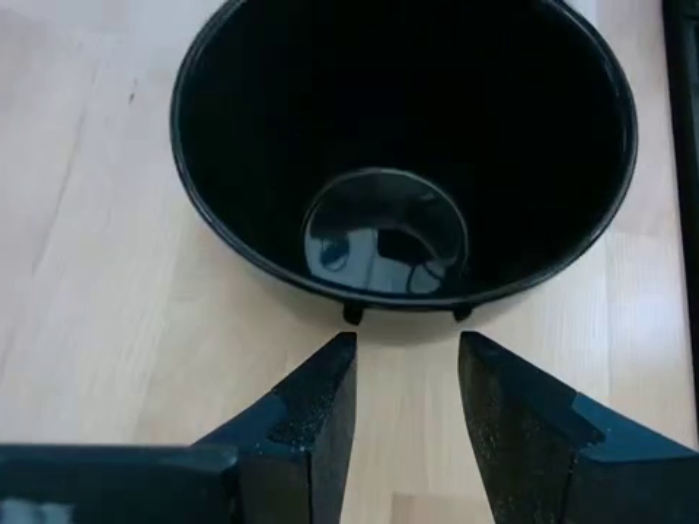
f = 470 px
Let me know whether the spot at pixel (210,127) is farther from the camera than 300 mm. no
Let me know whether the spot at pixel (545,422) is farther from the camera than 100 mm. no
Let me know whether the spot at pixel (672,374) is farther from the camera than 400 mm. no
